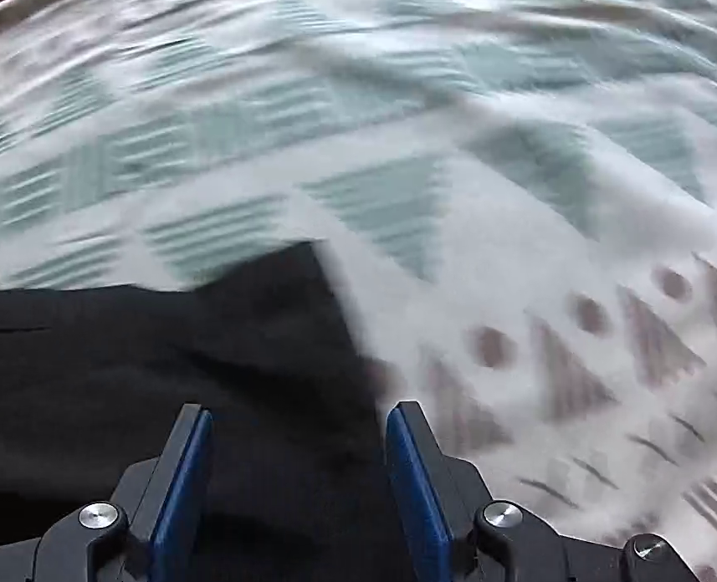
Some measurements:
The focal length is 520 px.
Query: I'd like the distance from the camera to the spot at 454,413. Report lengths in mm.
Result: 185
Query: From this vantage point, how far off is the spot at 487,285, in mm?
Result: 211
Query: The spot at 34,53 vs the spot at 355,548, which is nearer the lens?
Result: spot at 355,548
Query: Guess how far the spot at 3,483 is from the lens. Report lengths in mm.
Result: 151
Query: Please tell me the depth of the spot at 239,245 as seen from the camera. Report lengths in mm.
Result: 228
Query: the camera and the spot at 111,211 less than 400mm apart? Yes or no?
Result: yes
